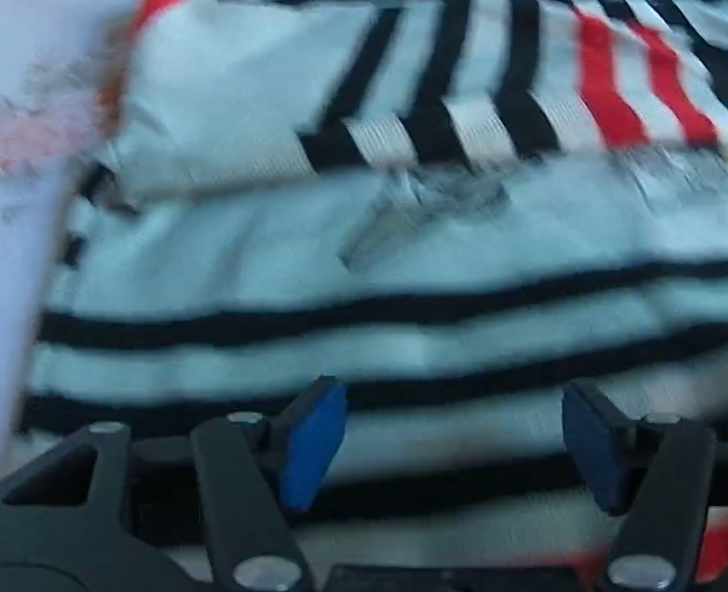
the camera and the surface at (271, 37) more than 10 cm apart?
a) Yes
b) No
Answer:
a)
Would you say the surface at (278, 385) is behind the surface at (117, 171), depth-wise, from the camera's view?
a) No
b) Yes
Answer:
a)
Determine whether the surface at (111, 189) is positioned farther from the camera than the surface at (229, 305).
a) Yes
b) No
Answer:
a)
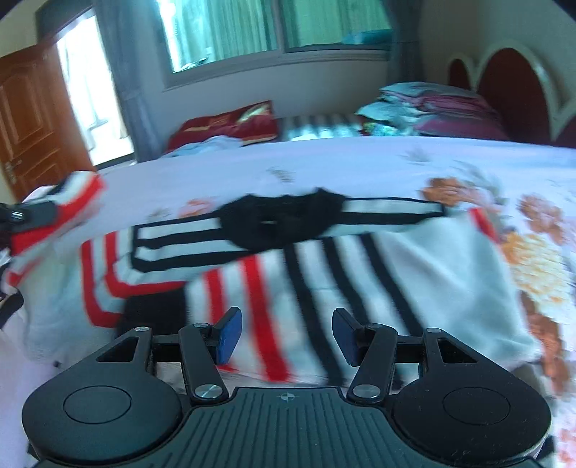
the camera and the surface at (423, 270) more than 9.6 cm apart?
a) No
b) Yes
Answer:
b)
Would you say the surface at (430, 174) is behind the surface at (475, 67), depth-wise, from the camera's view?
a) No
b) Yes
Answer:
a)
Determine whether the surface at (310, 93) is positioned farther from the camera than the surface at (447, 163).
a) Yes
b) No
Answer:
a)
